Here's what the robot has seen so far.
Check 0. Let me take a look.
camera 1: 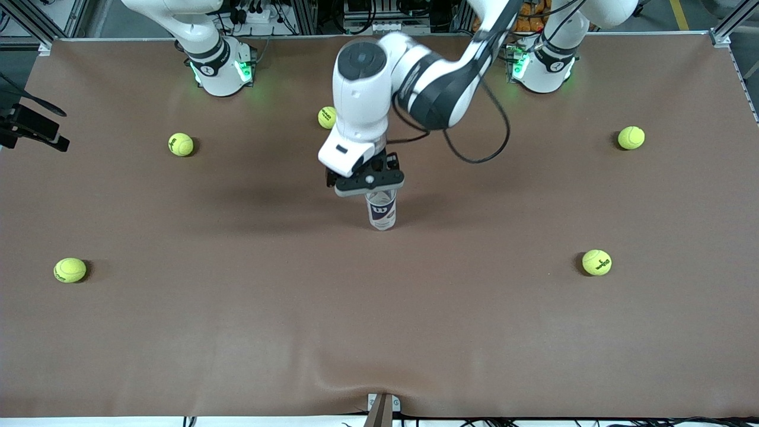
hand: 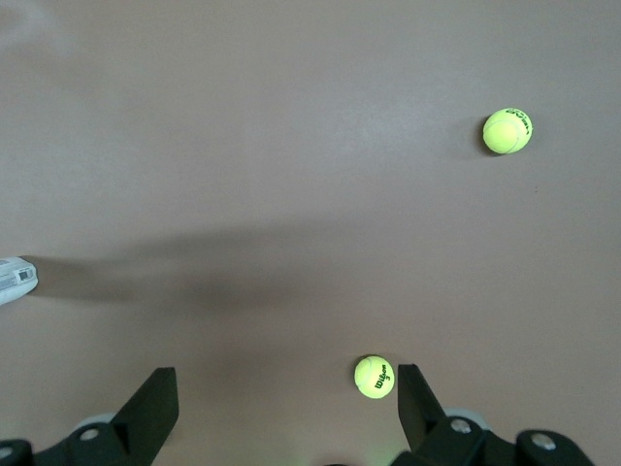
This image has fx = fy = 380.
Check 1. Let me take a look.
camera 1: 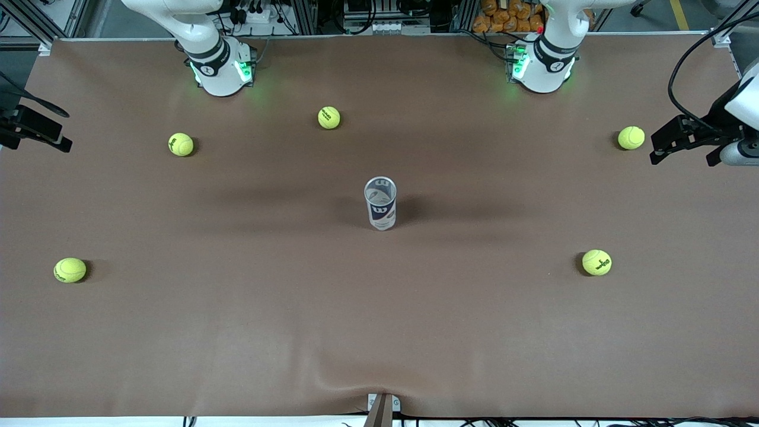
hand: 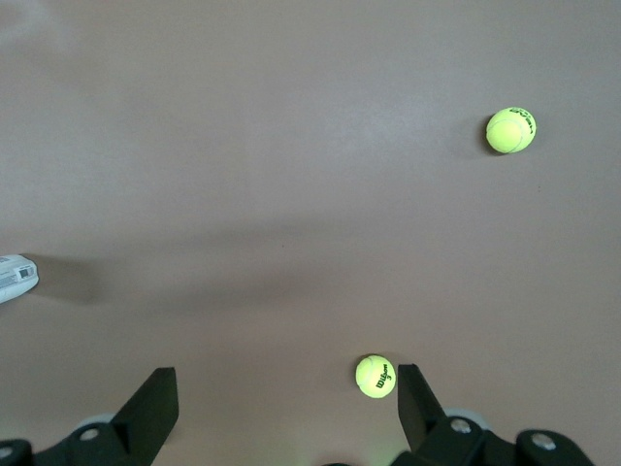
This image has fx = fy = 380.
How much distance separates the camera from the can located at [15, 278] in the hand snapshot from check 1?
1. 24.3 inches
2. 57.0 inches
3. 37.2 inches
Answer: 1. 24.3 inches
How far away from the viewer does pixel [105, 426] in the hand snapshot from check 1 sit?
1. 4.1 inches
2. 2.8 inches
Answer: 1. 4.1 inches
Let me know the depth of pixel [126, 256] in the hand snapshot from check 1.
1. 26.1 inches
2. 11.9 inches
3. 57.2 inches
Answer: 1. 26.1 inches
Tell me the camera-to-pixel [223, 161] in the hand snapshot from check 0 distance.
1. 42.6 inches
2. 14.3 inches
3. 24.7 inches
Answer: 3. 24.7 inches
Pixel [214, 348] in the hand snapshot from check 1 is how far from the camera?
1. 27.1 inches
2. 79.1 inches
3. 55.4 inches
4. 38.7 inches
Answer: 1. 27.1 inches
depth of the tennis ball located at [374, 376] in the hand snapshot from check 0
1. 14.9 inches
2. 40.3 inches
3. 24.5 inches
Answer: 3. 24.5 inches
